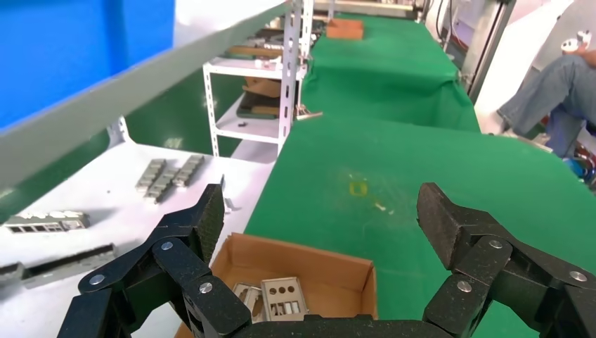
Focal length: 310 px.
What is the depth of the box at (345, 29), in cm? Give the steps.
Real size ≈ 19.1 cm
Edge pixels: (327, 28), (363, 30)
Size in the image = √((363 − 327)² + (30 − 28)²) = 36 px
Distance from the camera = focal length × real size / size in the image = 310 × 19.1 / 36 = 164.5 cm
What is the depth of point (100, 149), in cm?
79.5
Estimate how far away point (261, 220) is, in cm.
47.7
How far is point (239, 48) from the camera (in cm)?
151.2
